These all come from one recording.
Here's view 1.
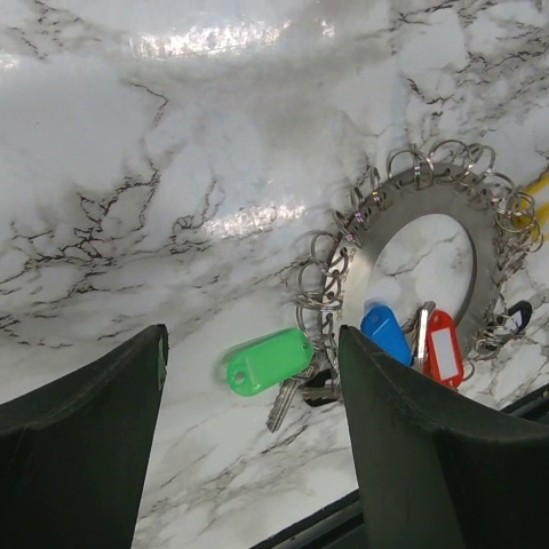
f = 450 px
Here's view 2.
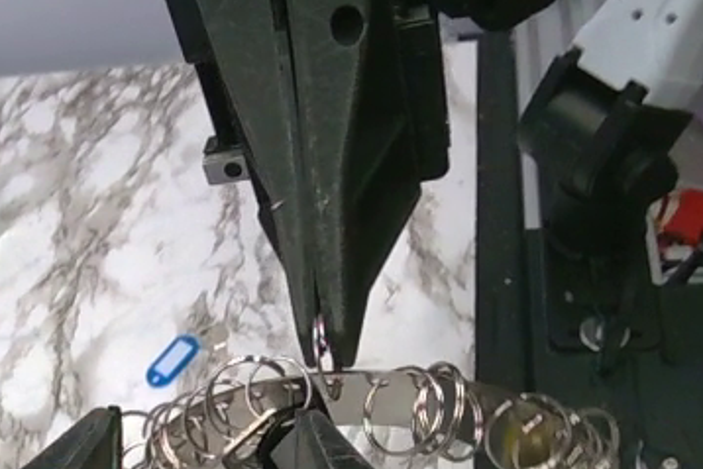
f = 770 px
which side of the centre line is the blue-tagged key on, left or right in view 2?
left
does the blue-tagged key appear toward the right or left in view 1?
right
